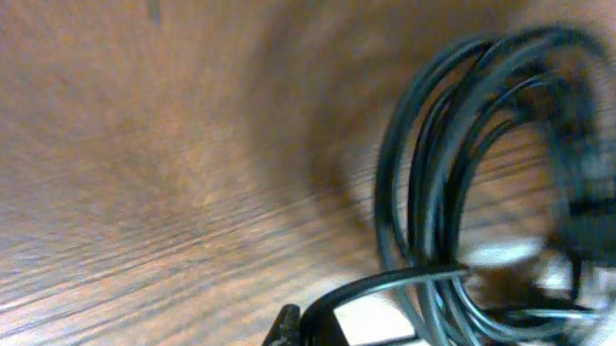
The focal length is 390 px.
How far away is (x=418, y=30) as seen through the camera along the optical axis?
114 mm

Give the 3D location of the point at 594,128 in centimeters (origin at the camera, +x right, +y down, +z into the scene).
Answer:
(10.6, -1.6, 14.2)

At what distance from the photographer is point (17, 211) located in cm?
9.0

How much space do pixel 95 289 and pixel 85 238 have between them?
1.4 cm

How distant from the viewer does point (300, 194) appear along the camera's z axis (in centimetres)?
11.1

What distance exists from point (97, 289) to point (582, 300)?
0.571 feet

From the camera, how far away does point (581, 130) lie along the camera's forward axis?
140mm

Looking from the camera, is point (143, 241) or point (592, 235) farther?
point (592, 235)

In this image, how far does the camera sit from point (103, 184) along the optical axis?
9.5cm

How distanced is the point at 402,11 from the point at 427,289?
83 millimetres

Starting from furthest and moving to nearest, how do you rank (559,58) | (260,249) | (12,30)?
(559,58), (260,249), (12,30)

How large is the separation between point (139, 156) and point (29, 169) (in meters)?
0.023

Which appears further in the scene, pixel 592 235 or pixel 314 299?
pixel 592 235

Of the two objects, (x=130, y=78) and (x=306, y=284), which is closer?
(x=130, y=78)

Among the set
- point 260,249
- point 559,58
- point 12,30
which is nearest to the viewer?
point 12,30

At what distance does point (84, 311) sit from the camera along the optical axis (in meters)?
0.098

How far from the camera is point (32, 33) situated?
3.39 inches

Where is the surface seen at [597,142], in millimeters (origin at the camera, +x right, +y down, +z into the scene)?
(108, -11, 144)

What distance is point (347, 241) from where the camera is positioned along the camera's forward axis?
0.118 m

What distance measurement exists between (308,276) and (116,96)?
70 mm

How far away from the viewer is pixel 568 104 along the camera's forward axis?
136mm

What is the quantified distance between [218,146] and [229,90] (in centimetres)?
1.5

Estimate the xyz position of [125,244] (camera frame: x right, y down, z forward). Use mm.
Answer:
(-46, 18, 99)
